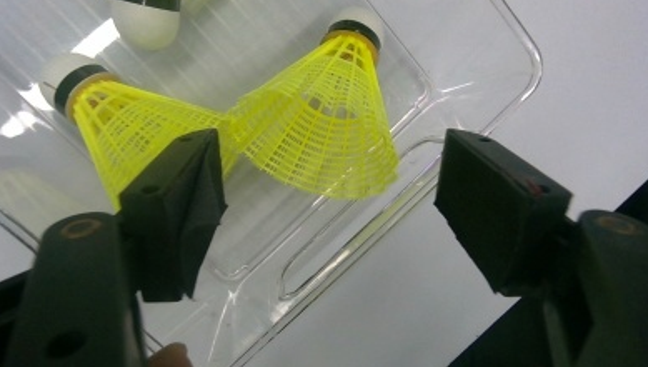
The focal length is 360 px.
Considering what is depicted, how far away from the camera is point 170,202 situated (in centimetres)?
7.4

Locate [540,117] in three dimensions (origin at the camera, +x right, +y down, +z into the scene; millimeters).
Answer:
(147, -45, 248)

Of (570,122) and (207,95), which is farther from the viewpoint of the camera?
(570,122)

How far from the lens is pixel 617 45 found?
0.925ft

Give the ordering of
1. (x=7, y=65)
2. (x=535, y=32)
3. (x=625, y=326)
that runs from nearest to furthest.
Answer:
(x=625, y=326) < (x=7, y=65) < (x=535, y=32)

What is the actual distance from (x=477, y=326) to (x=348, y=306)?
8.3cm

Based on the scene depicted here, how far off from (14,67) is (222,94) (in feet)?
0.293

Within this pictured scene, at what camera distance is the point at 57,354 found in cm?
5.0

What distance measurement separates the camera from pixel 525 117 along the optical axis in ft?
0.800

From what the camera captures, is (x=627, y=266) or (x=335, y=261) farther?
(x=335, y=261)

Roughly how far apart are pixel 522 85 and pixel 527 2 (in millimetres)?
64

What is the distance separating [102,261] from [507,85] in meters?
0.253

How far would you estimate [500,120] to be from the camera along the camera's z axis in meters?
0.236

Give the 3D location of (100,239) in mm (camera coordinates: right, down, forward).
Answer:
(-42, 11, 67)

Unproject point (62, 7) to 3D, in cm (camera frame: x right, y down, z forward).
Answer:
(-12.1, -8.1, 16.1)

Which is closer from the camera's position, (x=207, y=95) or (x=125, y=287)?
(x=125, y=287)

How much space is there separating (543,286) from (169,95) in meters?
0.167

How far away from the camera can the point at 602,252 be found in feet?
0.214

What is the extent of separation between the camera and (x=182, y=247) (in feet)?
0.257

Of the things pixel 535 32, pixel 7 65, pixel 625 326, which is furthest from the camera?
pixel 535 32

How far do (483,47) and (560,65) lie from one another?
67 millimetres

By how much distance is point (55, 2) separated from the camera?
16.1 cm

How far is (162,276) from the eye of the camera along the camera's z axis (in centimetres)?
7.8
